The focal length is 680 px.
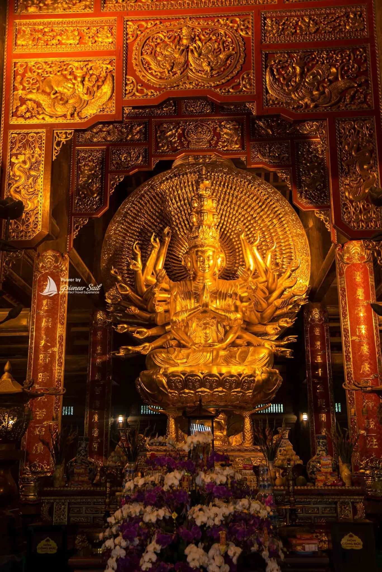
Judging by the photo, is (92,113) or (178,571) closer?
(178,571)

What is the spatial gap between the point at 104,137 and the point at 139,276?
1444mm

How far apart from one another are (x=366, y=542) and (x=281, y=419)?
3871 millimetres

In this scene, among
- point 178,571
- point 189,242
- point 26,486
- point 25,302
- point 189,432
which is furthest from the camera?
point 25,302

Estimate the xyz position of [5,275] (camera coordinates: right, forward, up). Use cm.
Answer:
(-157, 580, 9)

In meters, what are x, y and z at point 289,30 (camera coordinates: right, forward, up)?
(0.90, 6.19, 2.32)

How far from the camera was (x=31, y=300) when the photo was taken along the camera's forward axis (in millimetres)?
6562

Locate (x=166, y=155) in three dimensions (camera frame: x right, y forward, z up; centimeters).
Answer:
(-24, 670, 128)

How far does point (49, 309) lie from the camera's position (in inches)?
254

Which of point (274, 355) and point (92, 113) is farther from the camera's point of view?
point (274, 355)

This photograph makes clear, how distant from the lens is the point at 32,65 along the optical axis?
6.29 meters

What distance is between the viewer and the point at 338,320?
26.8ft

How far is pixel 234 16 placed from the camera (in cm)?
627

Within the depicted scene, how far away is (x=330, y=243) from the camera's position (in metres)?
7.58

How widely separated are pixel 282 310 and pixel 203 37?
2714 mm

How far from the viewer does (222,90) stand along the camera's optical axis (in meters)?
6.06

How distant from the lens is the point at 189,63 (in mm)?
6172

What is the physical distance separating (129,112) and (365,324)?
2916 mm

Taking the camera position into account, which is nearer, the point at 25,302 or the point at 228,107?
the point at 228,107

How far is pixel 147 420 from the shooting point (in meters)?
8.05

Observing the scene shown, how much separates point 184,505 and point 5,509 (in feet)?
7.07

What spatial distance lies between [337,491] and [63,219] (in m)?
3.90

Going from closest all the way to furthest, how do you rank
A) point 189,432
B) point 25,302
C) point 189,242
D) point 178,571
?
point 178,571
point 189,432
point 189,242
point 25,302
